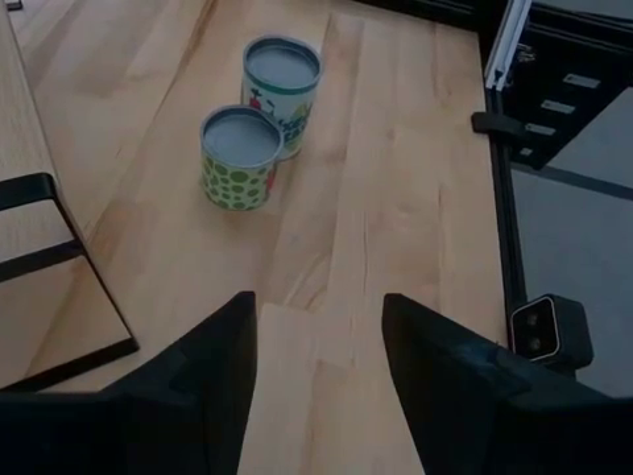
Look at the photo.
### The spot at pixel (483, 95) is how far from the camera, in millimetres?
Roughly 509 mm.

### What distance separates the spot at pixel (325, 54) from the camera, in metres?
Roughly 0.490 m from the viewpoint.

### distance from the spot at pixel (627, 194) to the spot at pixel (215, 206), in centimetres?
They're about 193.0 cm apart.

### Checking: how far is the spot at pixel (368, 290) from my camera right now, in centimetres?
The depth is 34.4 cm.

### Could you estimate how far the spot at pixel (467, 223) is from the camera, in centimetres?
40.2 cm from the camera.

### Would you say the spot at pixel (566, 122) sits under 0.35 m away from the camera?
no

